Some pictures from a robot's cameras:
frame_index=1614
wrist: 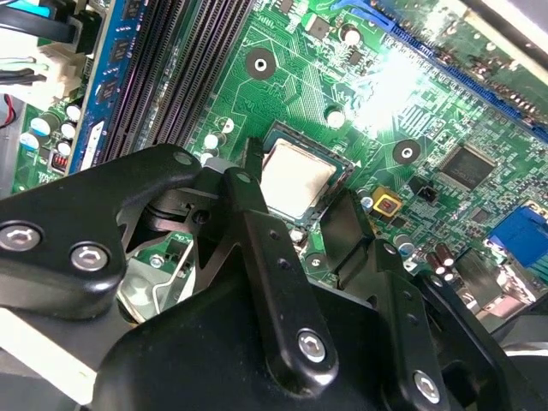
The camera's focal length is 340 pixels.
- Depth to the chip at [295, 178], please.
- 0.156 meters.
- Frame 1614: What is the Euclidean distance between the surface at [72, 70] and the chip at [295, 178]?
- 0.098 meters.
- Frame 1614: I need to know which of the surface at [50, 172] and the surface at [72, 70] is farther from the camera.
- The surface at [50, 172].
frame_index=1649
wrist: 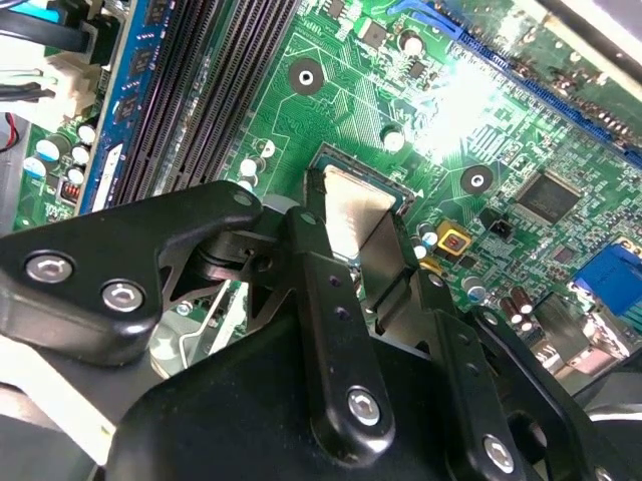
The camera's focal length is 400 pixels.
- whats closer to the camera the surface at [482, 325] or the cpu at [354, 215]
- The surface at [482, 325].
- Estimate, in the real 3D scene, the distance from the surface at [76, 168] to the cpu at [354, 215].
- 0.103 meters.
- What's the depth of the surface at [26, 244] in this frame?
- 0.066 meters.
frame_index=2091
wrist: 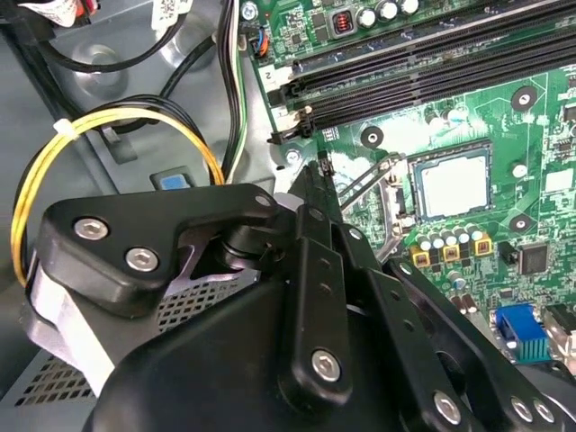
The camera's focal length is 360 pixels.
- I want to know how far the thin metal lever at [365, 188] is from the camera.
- 0.204 meters.
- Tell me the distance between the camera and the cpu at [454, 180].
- 0.192 meters.
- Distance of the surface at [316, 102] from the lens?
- 0.176 meters.
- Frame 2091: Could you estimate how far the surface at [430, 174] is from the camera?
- 0.191 meters.
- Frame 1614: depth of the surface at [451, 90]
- 0.138 meters.
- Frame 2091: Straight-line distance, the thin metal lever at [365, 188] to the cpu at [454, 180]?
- 0.048 meters.
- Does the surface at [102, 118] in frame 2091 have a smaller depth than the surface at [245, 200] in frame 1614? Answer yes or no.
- No.
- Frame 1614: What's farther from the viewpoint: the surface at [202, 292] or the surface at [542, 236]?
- The surface at [542, 236].
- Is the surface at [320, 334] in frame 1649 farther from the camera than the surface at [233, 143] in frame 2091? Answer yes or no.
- No.
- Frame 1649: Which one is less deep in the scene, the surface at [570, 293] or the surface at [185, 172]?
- The surface at [185, 172].
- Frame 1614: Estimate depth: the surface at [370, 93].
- 0.140 meters.
